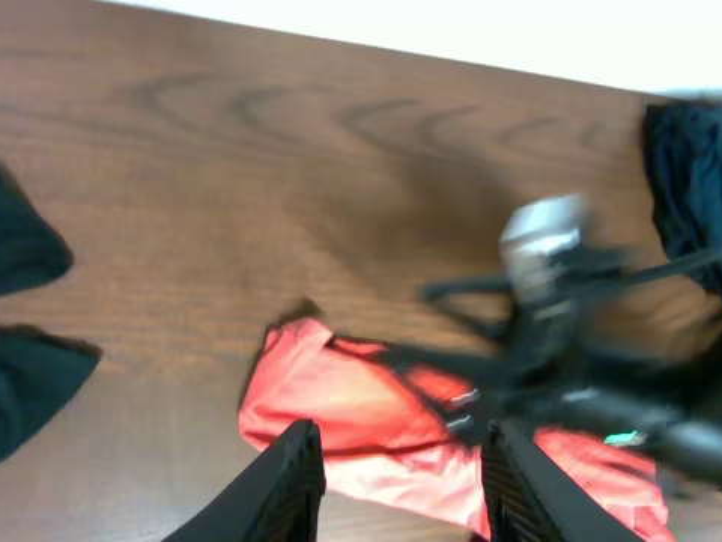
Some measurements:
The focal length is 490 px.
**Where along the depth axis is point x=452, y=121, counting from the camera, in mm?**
573 mm

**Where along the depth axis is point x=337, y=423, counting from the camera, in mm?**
452 mm

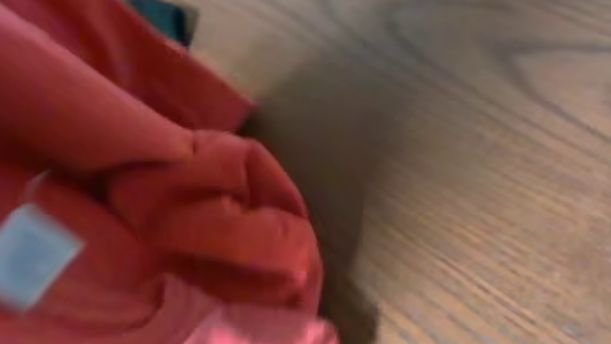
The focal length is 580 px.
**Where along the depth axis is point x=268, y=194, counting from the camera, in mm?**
356 mm

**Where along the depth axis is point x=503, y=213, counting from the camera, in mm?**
358 mm

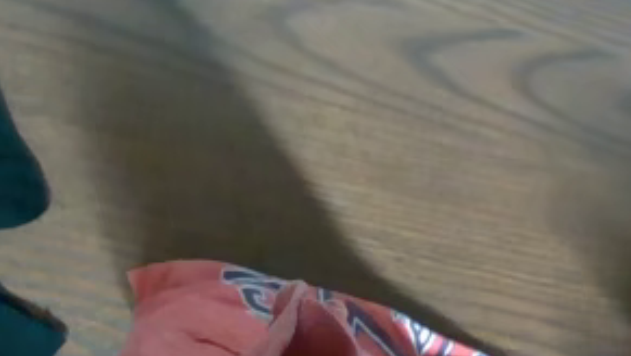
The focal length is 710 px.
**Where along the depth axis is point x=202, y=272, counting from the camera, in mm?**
435 mm

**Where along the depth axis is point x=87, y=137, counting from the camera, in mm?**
447 mm

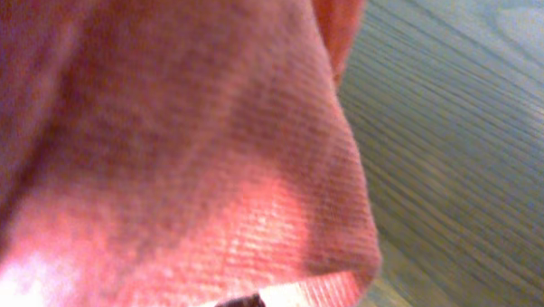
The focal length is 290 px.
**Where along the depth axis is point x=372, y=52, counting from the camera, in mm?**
217 mm

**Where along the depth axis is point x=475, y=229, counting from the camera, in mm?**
169 mm

